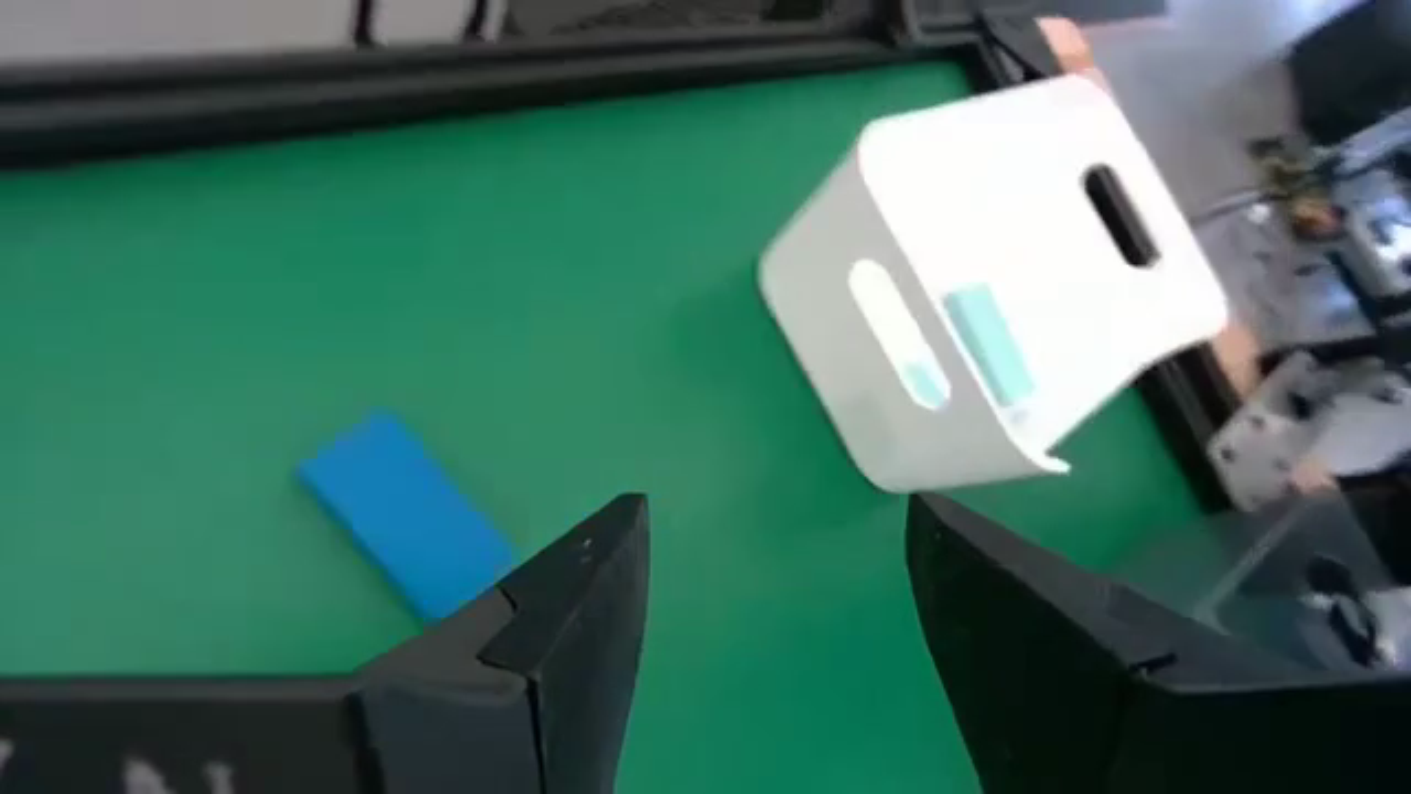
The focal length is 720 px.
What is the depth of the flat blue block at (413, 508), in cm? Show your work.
Actual span ≈ 2.9 cm
Edges: (364, 552), (448, 478)
Apparent span = sqrt((448 - 364)^2 + (552 - 478)^2) = 112 px
Depth = focal length * actual span / apparent span = 720 * 2.9 / 112 = 18.6 cm
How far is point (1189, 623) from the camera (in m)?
0.06
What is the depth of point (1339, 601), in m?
0.37
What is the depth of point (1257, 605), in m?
0.38
